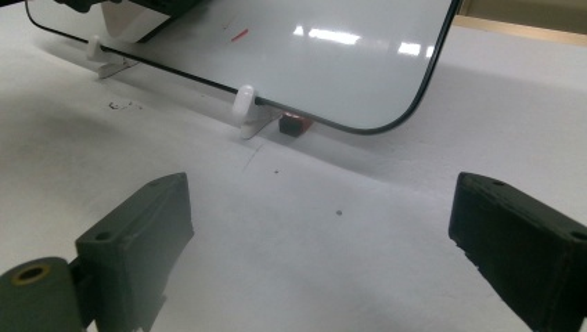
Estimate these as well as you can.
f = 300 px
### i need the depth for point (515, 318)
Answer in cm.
Approx. 12 centimetres.

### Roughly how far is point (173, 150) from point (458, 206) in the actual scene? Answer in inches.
Approx. 7 inches.

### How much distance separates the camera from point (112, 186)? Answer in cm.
Approx. 18 centimetres.

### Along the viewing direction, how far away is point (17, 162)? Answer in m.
Approx. 0.19 metres.

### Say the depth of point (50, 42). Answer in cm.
Approx. 33 centimetres.

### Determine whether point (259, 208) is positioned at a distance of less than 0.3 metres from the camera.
Yes.

